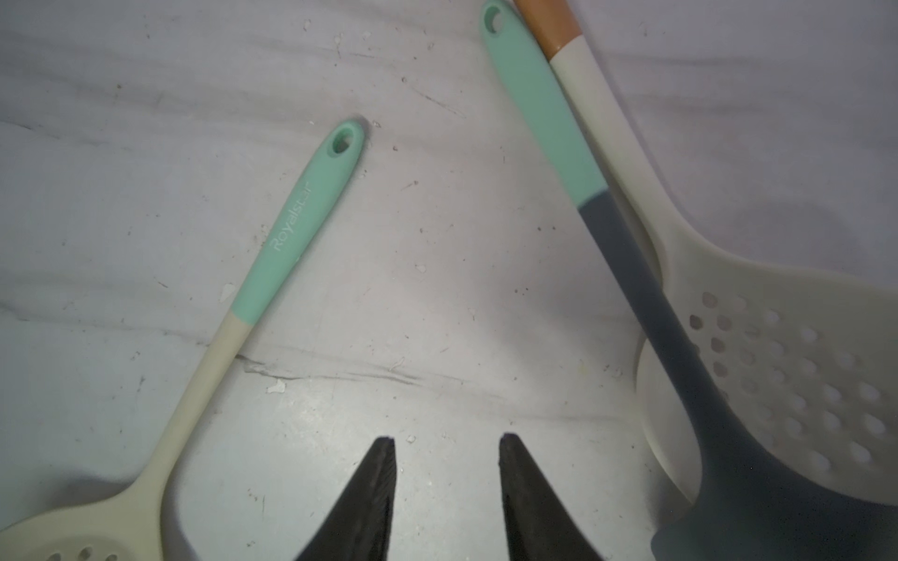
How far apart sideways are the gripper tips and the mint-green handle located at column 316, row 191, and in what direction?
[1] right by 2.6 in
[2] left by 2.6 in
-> 2
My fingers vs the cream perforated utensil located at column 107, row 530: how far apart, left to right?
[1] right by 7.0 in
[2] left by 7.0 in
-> 2
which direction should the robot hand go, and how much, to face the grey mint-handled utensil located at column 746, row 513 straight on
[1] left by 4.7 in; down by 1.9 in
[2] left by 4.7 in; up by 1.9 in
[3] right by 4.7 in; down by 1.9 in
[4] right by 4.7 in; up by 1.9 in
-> 3
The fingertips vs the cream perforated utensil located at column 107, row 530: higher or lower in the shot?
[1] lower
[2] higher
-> 2
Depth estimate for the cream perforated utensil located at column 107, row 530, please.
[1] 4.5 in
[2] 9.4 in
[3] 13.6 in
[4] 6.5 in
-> 4
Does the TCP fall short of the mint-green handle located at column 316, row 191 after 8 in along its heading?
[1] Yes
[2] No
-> 2
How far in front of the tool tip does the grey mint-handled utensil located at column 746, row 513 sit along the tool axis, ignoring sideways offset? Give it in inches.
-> 0.4 in
